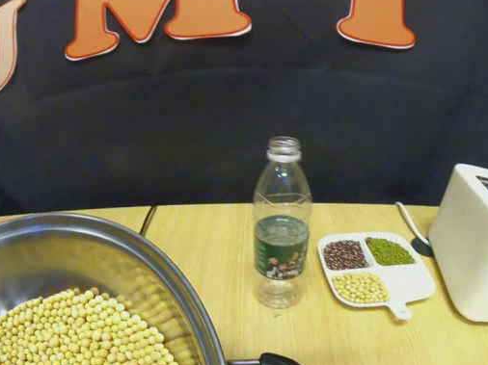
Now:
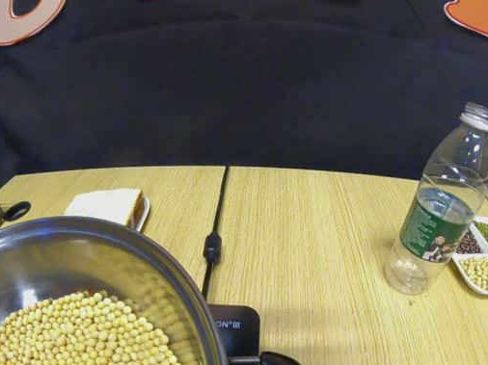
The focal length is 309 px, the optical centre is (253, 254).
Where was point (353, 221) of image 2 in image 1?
[244, 246]
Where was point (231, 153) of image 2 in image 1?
[161, 191]
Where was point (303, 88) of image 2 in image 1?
[211, 130]
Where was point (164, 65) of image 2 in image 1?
[98, 121]
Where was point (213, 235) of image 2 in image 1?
hidden
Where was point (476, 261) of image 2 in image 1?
[352, 276]
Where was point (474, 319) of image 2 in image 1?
[341, 330]
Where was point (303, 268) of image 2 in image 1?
hidden
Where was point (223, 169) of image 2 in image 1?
[148, 209]
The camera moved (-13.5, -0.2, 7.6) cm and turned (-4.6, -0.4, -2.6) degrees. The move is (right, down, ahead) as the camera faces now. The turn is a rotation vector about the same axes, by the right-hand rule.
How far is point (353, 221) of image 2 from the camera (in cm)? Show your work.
Same point in image 1: (244, 246)
Lens distortion: too large to triangulate
Depth ≈ 37.7 cm
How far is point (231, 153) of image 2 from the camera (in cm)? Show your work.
Same point in image 1: (161, 191)
Lens distortion: too large to triangulate
Depth ≈ 49.9 cm
